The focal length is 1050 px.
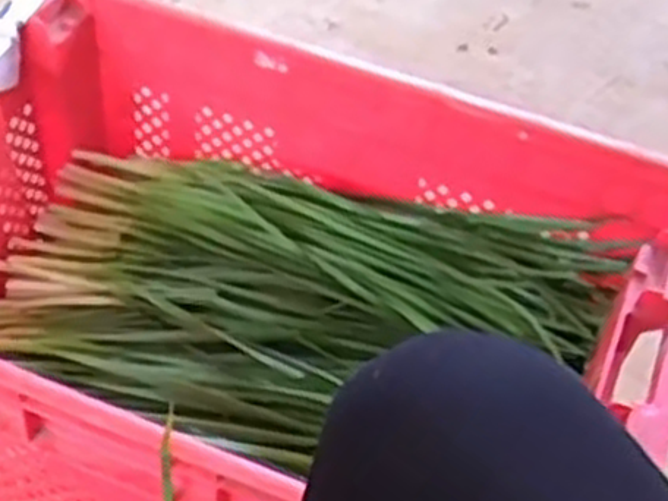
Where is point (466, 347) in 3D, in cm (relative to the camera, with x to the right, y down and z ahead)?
(5.6, 4.2, 44.8)

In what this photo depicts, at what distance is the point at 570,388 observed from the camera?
0.449 meters

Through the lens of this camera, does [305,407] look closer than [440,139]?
Yes

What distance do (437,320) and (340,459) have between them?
40.0 cm

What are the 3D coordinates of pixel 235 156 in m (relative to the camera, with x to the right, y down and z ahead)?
(-0.096, -0.091, 1.019)

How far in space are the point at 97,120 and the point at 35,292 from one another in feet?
0.651

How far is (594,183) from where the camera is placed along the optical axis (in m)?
0.880

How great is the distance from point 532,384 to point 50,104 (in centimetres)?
66.2

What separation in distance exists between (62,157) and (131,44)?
5.16 inches

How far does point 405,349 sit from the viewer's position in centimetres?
44.7

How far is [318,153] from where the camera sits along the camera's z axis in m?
0.976

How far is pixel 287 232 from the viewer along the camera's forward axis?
2.976 feet

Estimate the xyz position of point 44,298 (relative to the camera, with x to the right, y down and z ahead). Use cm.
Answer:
(-25.3, 4.2, 91.2)

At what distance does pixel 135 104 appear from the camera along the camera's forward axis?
1.022 meters

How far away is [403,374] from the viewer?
44.8 cm

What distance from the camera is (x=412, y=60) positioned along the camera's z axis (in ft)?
4.985

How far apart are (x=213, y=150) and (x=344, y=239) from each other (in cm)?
19.9

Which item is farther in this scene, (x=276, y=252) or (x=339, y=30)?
(x=339, y=30)

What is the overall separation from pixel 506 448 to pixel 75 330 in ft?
1.789

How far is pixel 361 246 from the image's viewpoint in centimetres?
89.5

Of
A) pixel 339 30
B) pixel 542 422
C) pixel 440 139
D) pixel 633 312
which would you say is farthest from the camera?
pixel 339 30

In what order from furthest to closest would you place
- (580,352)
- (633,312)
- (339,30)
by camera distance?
1. (339,30)
2. (580,352)
3. (633,312)

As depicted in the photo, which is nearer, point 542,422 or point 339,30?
point 542,422
